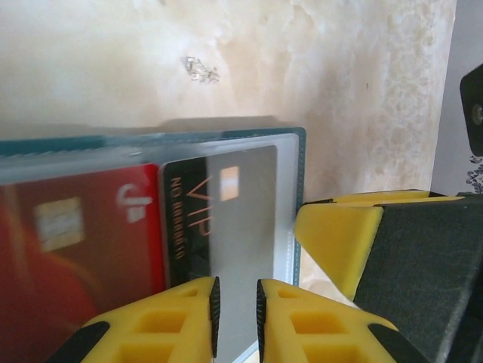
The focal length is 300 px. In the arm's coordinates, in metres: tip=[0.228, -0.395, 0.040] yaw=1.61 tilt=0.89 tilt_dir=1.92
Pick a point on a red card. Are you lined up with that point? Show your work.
Red card: at (75, 249)
Where the gripper would land if lowered straight down: (191, 269)
Error right in the image ≈ -0.037 m
Error up in the image ≈ 0.020 m
Image right, in the arm's axes = (cos(yaw), sin(yaw)) = (cos(1.61), sin(1.61)) = (-0.039, 0.999)
Image up, in the arm's axes = (-sin(yaw), cos(yaw)) = (-0.999, -0.039)
Move = error right * image right + error up * image up = -0.037 * (-0.039, 0.999) + 0.020 * (-0.999, -0.039) = (-0.019, -0.038) m
New position = tip + move = (0.228, -0.395) + (-0.019, -0.038) = (0.209, -0.433) m
Length of the move = sqrt((-0.019)^2 + (-0.038)^2) = 0.042 m
Lined up (within 0.02 m)? 0.042 >= 0.02, so no
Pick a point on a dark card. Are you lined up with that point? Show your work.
Dark card: at (226, 219)
Where the gripper would land if lowered straight down: (191, 269)
Error right in the image ≈ 0.019 m
Error up in the image ≈ 0.014 m
Image right, in the arm's axes = (cos(yaw), sin(yaw)) = (cos(1.61), sin(1.61)) = (-0.039, 0.999)
Image up, in the arm's axes = (-sin(yaw), cos(yaw)) = (-0.999, -0.039)
Move = error right * image right + error up * image up = 0.019 * (-0.039, 0.999) + 0.014 * (-0.999, -0.039) = (-0.015, 0.018) m
New position = tip + move = (0.228, -0.395) + (-0.015, 0.018) = (0.213, -0.377) m
Length of the move = sqrt((-0.015)^2 + 0.018^2) = 0.023 m
Lined up (within 0.02 m)? 0.023 >= 0.02, so no
